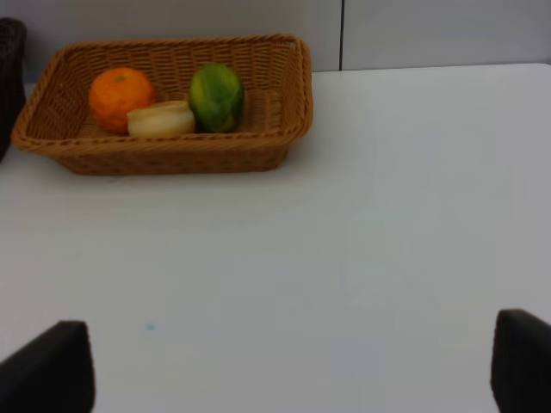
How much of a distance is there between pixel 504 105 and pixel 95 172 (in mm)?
475

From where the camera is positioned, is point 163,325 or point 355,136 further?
point 355,136

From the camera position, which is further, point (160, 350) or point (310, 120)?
point (310, 120)

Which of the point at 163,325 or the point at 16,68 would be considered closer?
the point at 163,325

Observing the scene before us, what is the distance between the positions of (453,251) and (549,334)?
38.3cm

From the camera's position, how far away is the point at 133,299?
0.454 m

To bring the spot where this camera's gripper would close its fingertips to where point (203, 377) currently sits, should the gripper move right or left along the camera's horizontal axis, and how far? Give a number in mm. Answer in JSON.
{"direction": "left", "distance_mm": 58}

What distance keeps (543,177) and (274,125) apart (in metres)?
0.290

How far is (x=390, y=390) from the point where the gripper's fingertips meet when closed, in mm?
293

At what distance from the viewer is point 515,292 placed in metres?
0.435

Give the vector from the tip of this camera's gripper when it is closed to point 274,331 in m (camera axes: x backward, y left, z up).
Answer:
(-0.303, 0.004, -0.068)

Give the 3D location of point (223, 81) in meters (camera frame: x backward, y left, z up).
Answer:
(-0.549, 0.053, 0.136)

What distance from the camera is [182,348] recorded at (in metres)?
0.417

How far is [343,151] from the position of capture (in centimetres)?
57.6

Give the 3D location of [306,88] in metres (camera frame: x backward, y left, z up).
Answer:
(-0.558, -0.036, 0.131)

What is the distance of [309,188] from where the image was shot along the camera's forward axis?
539mm

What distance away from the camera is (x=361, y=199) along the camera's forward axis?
523mm

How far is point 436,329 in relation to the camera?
0.415 metres

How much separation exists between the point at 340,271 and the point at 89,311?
8.68 inches

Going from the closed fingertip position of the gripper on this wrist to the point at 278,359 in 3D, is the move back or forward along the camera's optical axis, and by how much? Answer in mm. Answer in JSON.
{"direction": "forward", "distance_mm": 286}

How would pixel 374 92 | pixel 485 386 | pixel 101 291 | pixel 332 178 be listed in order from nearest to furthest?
pixel 485 386
pixel 101 291
pixel 332 178
pixel 374 92

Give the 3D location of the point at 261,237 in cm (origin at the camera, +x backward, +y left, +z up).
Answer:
(-49.5, 1.2, -2.6)

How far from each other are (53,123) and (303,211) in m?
0.292

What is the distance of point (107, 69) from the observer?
0.644 meters

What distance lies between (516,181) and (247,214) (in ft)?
0.891

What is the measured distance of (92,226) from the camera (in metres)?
0.520

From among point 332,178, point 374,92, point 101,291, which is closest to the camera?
point 101,291
